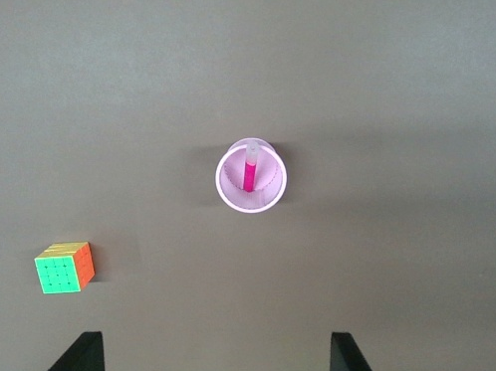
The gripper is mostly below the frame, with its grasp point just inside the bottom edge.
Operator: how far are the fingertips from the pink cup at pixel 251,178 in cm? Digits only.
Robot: 39.6
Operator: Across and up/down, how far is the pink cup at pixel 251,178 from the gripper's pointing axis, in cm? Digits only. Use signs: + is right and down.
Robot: [2.3, -7.3]
